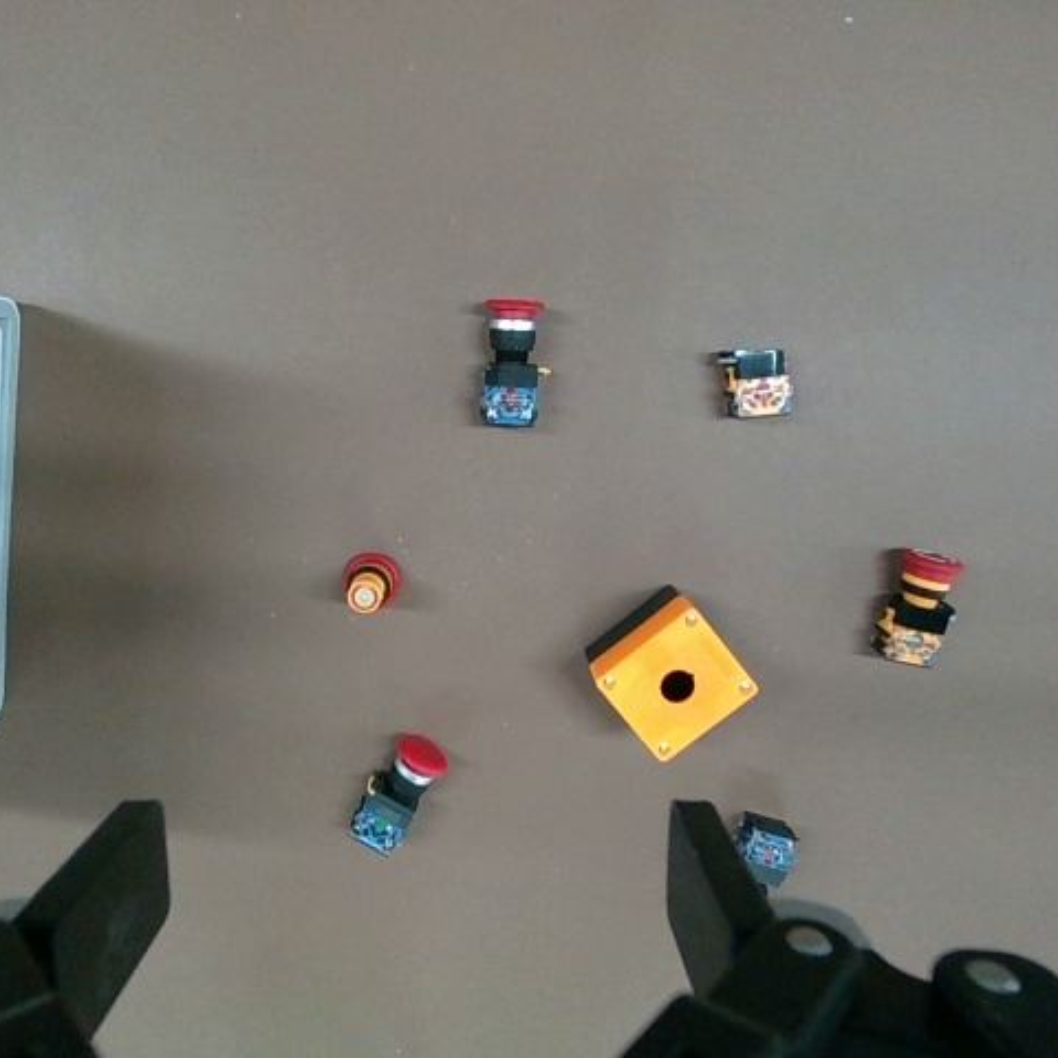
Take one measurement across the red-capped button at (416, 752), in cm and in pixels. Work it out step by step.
True size ≈ 3.7 cm
Endpoints: (399, 741), (445, 772)
Size in the image = √((445 - 399)² + (772 - 741)²) = 55 px
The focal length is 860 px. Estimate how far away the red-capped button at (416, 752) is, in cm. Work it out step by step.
Distance = focal length × true size / size in the image = 860 × 3.7 / 55 = 57.9 cm
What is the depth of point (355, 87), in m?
0.522
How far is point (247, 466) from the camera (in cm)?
56.4
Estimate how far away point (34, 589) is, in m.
0.577
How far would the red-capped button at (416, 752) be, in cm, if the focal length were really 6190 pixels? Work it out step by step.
Distance = focal length × true size / size in the image = 6190 × 3.7 / 55 = 416.4 cm
